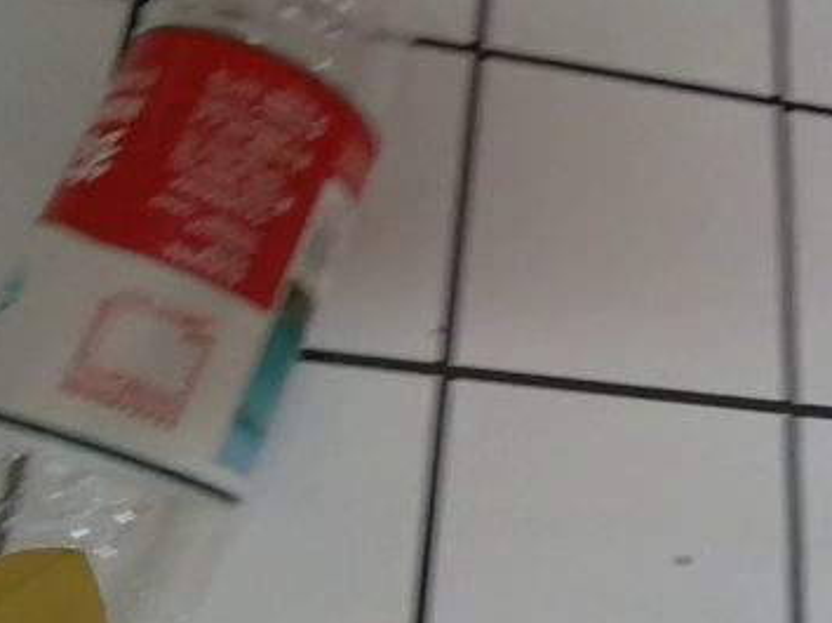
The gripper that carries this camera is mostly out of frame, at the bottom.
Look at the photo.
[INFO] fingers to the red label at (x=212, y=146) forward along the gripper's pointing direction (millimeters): 114
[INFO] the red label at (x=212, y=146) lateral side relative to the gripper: left
